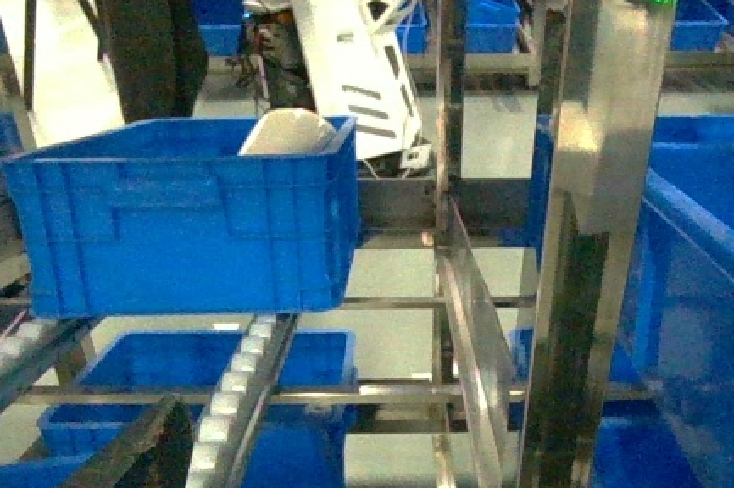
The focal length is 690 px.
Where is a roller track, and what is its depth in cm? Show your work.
Pixel: (227, 410)
Edges: (207, 406), (259, 424)
Size in pixels = √((259 − 207)² + (424 − 406)²) = 55 px
Actual size ≈ 4.4 cm
Depth = focal length × actual size ÷ size in pixels = 690 × 4.4 ÷ 55 = 55.2 cm
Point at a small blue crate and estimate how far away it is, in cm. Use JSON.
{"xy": [177, 217], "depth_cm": 65.4}
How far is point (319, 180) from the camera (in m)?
0.652
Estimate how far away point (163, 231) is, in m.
0.659
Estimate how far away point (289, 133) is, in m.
0.948
